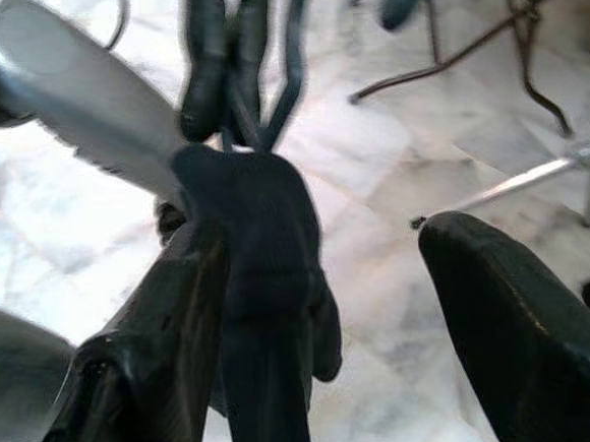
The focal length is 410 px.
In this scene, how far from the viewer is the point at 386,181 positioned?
103.8cm

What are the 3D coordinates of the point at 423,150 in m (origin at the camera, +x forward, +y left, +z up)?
(1.087, -0.338, 0.185)

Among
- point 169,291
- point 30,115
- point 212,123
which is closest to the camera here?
point 169,291

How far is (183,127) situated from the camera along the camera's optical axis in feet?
0.65

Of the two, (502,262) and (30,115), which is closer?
(502,262)

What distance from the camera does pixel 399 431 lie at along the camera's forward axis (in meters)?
0.80

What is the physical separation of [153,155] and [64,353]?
0.17 meters

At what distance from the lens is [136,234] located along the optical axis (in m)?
0.96

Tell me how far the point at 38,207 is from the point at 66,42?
2.794ft

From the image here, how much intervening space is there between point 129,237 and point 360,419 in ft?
2.11

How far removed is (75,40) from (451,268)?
0.990 ft

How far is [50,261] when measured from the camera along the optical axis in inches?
36.46

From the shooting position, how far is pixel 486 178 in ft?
3.45

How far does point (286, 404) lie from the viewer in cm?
13.2

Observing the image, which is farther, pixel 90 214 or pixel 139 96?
pixel 90 214

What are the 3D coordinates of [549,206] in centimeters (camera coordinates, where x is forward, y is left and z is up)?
(101.7, -62.6, 3.5)

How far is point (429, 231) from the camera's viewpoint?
0.327 feet

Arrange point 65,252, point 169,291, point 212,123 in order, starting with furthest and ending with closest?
point 65,252, point 212,123, point 169,291

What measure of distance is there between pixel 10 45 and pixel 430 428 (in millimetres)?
875

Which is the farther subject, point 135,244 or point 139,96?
point 135,244

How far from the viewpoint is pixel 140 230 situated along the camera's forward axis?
3.177 feet

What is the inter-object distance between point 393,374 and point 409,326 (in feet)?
0.35

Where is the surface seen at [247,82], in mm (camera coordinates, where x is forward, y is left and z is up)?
(198, 23, 67)
